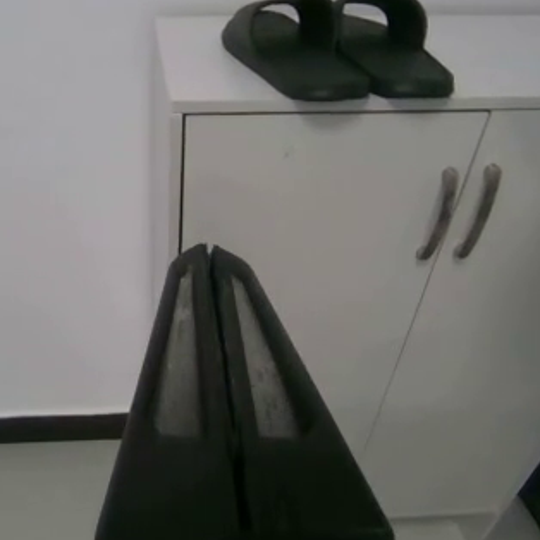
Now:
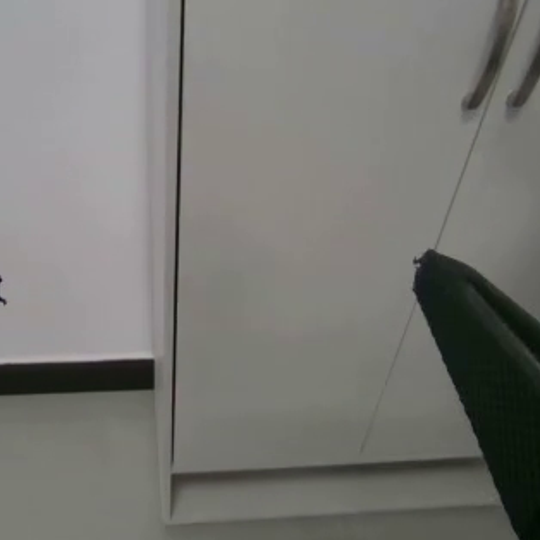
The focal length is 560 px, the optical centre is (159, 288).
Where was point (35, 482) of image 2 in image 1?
[47, 524]
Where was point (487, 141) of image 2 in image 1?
[437, 282]
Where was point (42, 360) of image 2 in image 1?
[53, 411]
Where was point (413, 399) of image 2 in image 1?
[382, 466]
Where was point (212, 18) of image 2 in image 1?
[206, 206]
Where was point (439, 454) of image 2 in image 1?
[407, 507]
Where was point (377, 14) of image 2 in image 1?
[342, 199]
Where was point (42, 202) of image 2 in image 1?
[55, 282]
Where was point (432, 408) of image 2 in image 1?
[399, 473]
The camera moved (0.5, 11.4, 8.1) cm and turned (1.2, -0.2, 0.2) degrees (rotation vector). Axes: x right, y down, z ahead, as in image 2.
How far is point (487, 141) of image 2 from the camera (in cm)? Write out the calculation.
Match in image 1: (437, 282)
Lens distortion: too large to triangulate
Estimated depth ≈ 41.4 cm
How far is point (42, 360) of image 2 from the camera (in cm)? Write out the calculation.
Match in image 1: (53, 411)
Lens distortion: small
Without the rotation = (53, 411) rotated by (-1.2, 0.2, -0.2) degrees = (55, 424)
Shift in y = 424 - 360 = 64 px
Pixels from centre = 424 - 288 = 136 px
Depth = (focal length · move down - pixels from centre · move ahead) / shift = (560 · 11.4 - 136 · 8.1) / 64 = (6384 - 1101.6) / 64 = 5282.4 / 64 = 82.5 cm
